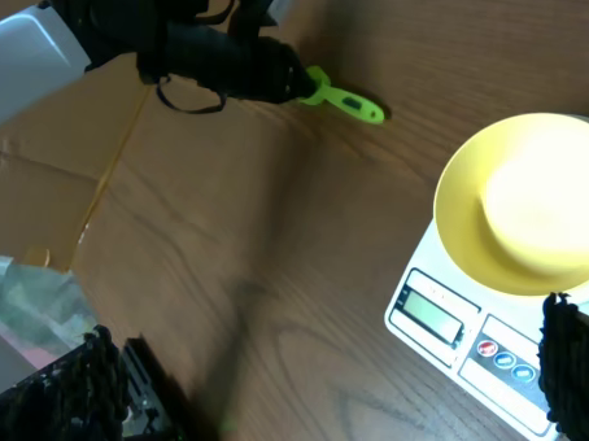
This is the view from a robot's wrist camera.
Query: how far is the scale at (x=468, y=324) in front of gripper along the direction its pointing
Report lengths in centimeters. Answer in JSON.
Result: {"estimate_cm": 18.8}
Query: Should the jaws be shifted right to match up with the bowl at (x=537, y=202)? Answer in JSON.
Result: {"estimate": true}
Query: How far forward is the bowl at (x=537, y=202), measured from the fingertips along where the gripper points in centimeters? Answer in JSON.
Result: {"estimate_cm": 19.7}
